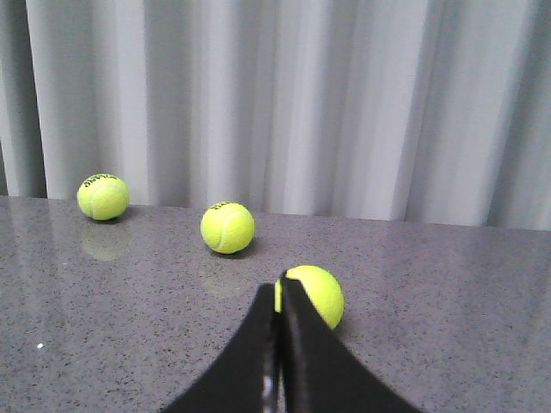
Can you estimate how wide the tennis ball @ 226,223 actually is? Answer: Roughly 6.7 centimetres.
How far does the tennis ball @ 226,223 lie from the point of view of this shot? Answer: Roughly 51.4 centimetres.
